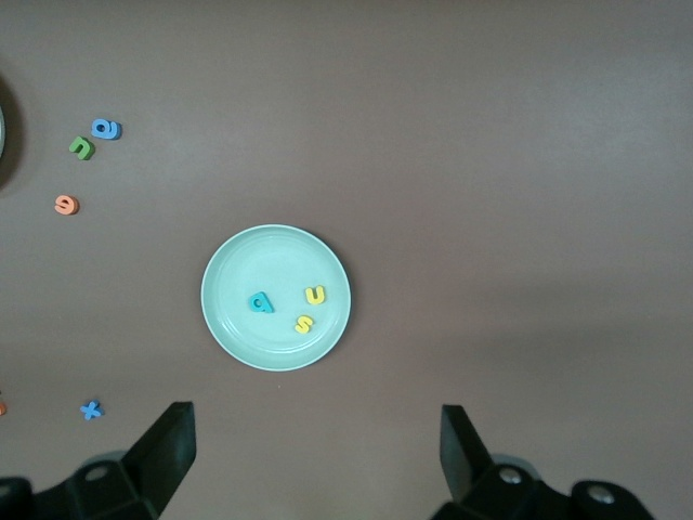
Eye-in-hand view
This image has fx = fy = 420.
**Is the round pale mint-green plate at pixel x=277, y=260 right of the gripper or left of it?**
left

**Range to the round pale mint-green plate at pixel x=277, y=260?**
approximately 56.4 centimeters

